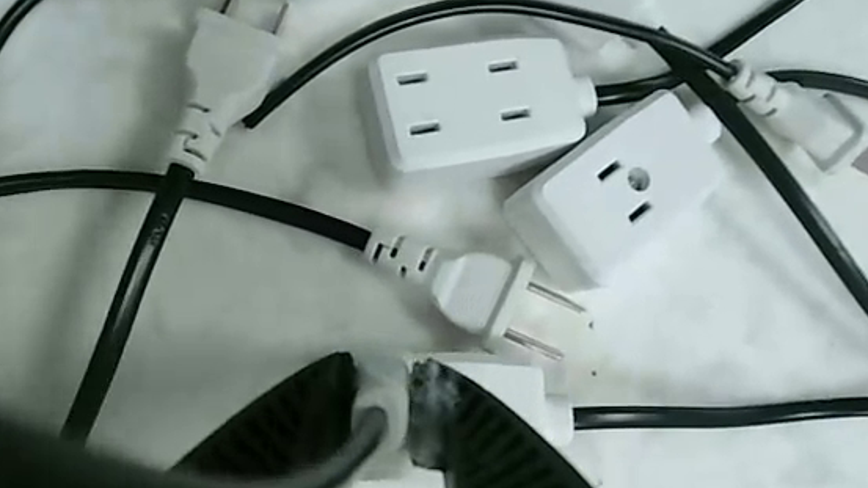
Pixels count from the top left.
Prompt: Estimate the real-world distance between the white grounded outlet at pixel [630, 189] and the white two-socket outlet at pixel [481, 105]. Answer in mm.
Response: 43mm

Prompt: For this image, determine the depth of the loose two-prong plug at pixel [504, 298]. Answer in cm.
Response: 17.6cm

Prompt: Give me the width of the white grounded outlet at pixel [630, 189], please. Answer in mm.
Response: 28mm

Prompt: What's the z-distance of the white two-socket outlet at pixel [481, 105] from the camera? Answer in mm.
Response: 167mm

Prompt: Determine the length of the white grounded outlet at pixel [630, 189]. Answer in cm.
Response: 5.2cm

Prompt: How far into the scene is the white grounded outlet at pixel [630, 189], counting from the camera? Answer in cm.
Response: 17.5cm

